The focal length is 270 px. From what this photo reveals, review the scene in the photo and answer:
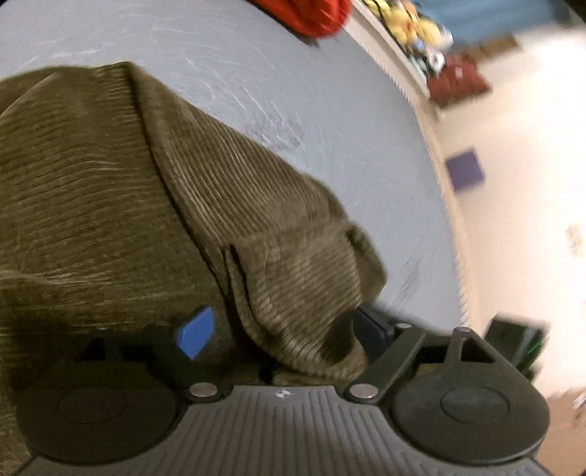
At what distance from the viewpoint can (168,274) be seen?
197mm

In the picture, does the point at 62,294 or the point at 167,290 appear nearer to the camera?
the point at 62,294

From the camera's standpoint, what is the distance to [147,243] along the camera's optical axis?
191 millimetres

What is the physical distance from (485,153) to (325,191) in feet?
5.03

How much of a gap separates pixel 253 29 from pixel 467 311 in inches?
42.90

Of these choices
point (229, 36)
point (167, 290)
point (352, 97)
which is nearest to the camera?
point (167, 290)

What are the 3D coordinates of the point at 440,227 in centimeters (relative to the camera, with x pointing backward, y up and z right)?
(-86.2, 6.5, 54.7)

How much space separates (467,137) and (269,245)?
1726 mm

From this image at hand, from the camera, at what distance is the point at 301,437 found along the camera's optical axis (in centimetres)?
4.7

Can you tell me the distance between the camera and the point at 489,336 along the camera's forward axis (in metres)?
0.25

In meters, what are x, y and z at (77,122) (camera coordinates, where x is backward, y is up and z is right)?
(-0.155, 0.099, -0.167)

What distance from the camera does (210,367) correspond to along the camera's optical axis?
0.637 feet

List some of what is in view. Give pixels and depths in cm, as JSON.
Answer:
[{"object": "grey bed", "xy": [256, 81], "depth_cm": 36.9}, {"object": "olive corduroy pants", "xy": [110, 190], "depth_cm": 17.6}]

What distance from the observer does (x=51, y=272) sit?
132mm

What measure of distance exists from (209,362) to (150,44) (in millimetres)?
366

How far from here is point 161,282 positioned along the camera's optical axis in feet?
0.62

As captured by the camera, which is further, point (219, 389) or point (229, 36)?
point (229, 36)

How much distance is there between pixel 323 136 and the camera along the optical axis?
1.490 feet
